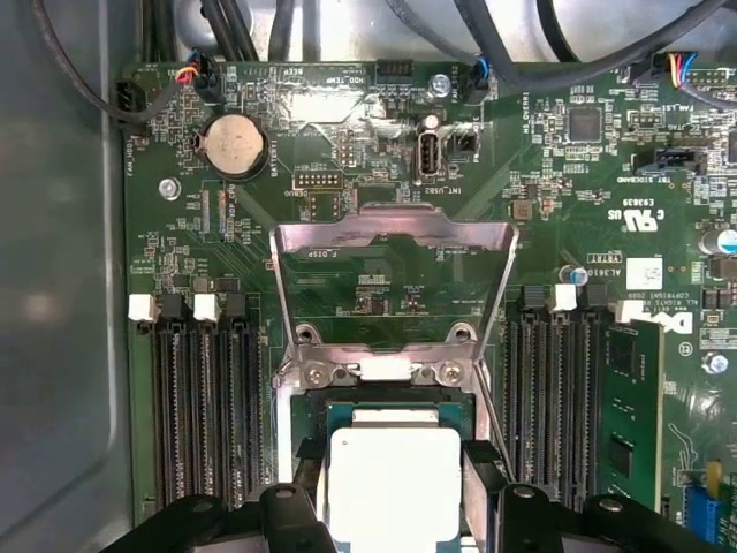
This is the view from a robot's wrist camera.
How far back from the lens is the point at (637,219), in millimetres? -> The point at (637,219) sits about 163 millimetres away.
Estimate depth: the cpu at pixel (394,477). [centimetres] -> It's roughly 14.3 centimetres from the lens.
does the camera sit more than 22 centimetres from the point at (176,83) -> No.
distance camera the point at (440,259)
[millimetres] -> Roughly 163 millimetres from the viewpoint.
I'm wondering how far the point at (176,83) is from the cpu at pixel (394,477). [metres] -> My estimate is 0.141 metres.
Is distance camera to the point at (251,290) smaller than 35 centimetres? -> Yes.
